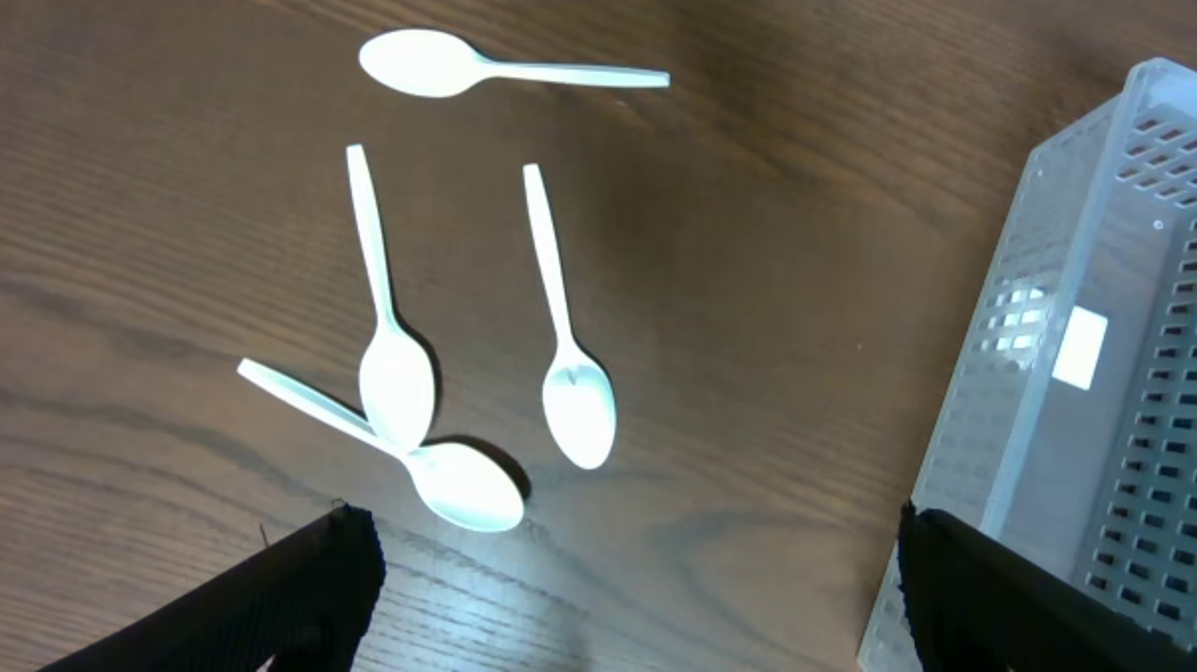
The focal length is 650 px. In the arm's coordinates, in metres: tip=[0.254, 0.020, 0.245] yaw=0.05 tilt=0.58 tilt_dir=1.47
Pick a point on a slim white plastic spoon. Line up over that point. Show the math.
Slim white plastic spoon: at (466, 490)
Going straight down, the gripper lands at: (586, 431)
Gap right in the picture ≈ -0.063 m
Gap up in the picture ≈ -0.031 m
Picture right, in the arm's axes = (cos(yaw), sin(yaw)) = (cos(0.05), sin(0.05)) = (0.999, 0.050)
Picture up, in the arm's axes = (-sin(yaw), cos(yaw)) = (-0.050, 0.999)
Move = gap right × picture right + gap up × picture up = -0.063 × (0.999, 0.050) + (-0.031) × (-0.050, 0.999) = (-0.061, -0.034) m
Goal = tip + move = (0.254, 0.020) + (-0.061, -0.034) = (0.193, -0.014) m
Distance to move = √((-0.061)² + (-0.034)²) = 0.070 m
Lined up to begin with (within 0.02 m)? 0.070 ≥ 0.02, so no
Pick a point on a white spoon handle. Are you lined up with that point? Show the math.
White spoon handle: at (356, 164)
Going straight down, the gripper lands at: (586, 431)
Gap right in the picture ≈ -0.128 m
Gap up in the picture ≈ 0.144 m
Picture right, in the arm's axes = (cos(yaw), sin(yaw)) = (cos(0.05), sin(0.05)) = (0.999, 0.050)
Picture up, in the arm's axes = (-sin(yaw), cos(yaw)) = (-0.050, 0.999)
Move = gap right × picture right + gap up × picture up = -0.128 × (0.999, 0.050) + 0.144 × (-0.050, 0.999) = (-0.135, 0.137) m
Goal = tip + move = (0.254, 0.020) + (-0.135, 0.137) = (0.119, 0.157) m
Distance to move = √((-0.135)² + 0.137²) = 0.192 m
Lined up (within 0.02 m)? 0.192 ≥ 0.02, so no
